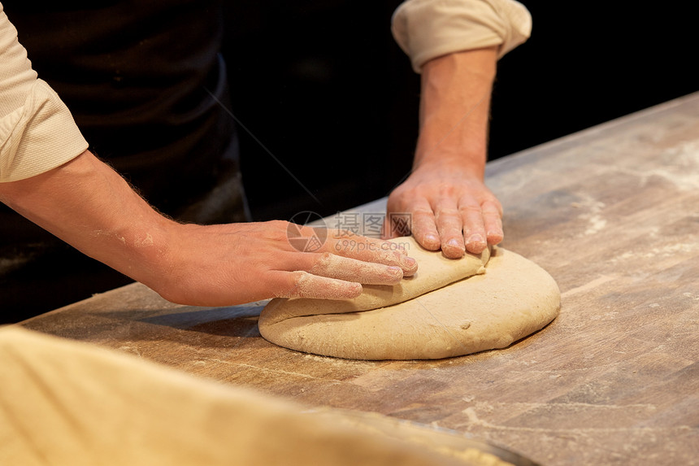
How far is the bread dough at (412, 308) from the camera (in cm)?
157.7
